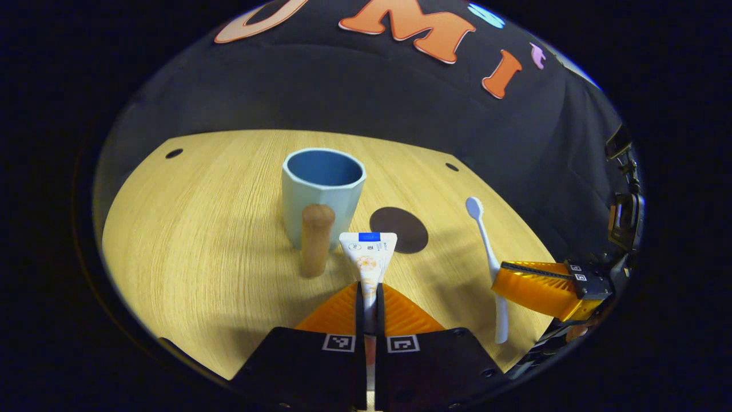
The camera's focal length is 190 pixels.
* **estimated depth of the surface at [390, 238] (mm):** 165
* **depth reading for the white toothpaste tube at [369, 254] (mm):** 149
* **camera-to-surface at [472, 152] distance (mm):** 584
